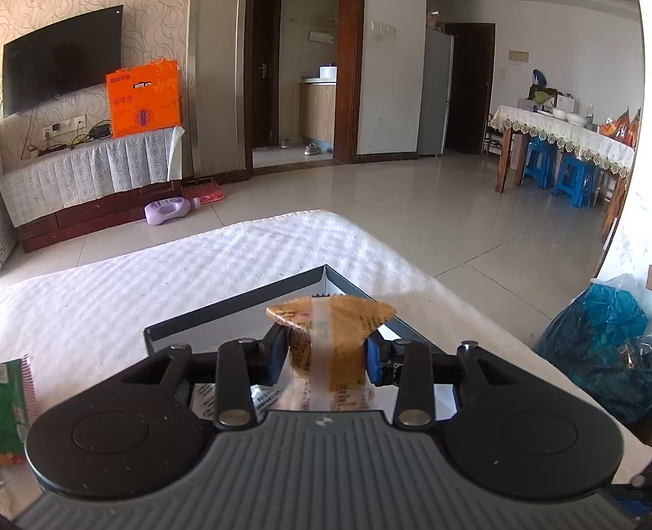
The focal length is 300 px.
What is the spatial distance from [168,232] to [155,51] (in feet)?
4.10

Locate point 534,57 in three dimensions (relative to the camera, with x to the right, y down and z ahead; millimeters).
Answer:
(2874, -2717, 2784)

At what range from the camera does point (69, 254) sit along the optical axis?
3.891 feet

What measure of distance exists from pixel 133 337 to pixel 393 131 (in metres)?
3.00

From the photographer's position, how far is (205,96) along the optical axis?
1738 millimetres

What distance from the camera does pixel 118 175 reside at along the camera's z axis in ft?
4.38

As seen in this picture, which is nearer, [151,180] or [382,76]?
[151,180]

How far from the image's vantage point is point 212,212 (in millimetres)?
1640

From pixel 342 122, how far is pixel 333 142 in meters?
0.44

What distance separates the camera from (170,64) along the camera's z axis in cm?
117.9

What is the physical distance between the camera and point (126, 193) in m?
1.42

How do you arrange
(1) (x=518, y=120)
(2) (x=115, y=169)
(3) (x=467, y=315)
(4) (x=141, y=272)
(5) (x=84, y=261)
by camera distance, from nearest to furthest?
(3) (x=467, y=315), (4) (x=141, y=272), (5) (x=84, y=261), (2) (x=115, y=169), (1) (x=518, y=120)

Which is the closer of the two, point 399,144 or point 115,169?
point 115,169

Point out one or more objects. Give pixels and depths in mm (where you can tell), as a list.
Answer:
- golden-brown snack packet (330,326): 111 mm
- white quilted cover (162,277): 316 mm
- blue plastic bag (602,338)

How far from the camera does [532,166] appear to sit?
2915 millimetres

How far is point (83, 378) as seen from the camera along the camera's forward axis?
183mm

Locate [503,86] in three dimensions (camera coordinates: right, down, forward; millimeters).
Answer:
(2572, -2437, 3379)

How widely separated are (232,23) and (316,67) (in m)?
1.93
